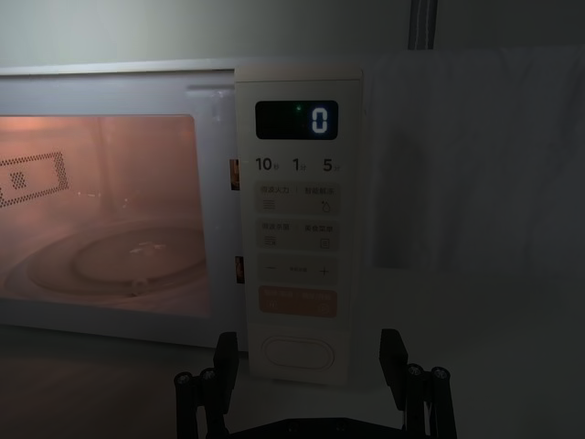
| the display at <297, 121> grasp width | 0.023 m. |
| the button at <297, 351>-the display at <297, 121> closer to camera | The display. |
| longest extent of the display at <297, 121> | 0.052 m. |
